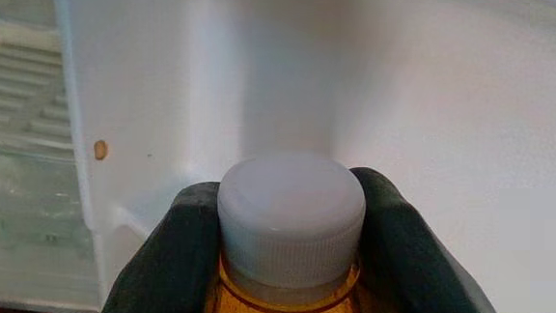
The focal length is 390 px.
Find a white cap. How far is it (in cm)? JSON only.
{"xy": [291, 207], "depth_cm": 6.9}
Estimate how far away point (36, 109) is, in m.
0.526
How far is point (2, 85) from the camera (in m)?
0.560
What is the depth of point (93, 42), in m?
0.185
